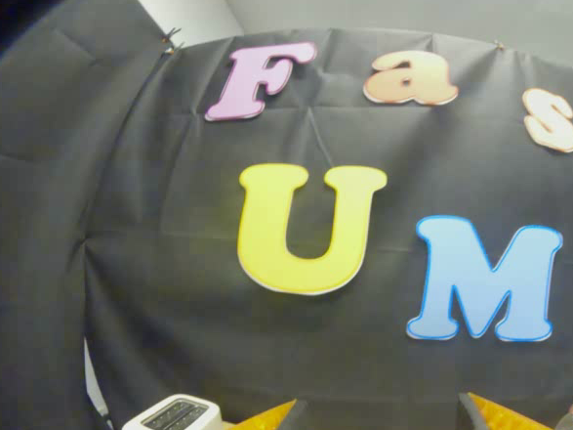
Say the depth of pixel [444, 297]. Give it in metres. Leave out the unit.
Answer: 0.604
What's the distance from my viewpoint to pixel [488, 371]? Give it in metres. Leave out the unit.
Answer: 0.528
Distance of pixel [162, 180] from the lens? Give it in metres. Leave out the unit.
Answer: 0.850
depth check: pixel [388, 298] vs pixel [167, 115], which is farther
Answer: pixel [167, 115]
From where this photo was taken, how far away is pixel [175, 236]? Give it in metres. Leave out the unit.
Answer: 0.799
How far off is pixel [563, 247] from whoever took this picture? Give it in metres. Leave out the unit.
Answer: 0.541
